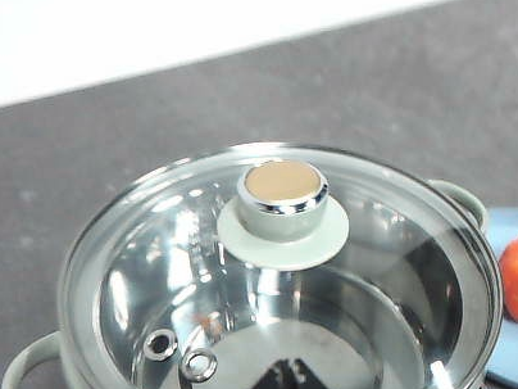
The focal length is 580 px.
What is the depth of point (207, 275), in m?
0.382
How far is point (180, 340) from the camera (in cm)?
36.4
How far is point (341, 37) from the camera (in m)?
0.873
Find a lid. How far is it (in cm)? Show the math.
Pixel: (244, 257)
Endpoints: (59, 298), (499, 290)
Size in pixels = √((499 - 59)² + (298 - 290)²) = 440 px
Physical size ≈ 23.5 cm
Depth = focal length × physical size / size in pixels = 580 × 23.5 / 440 = 31.0 cm
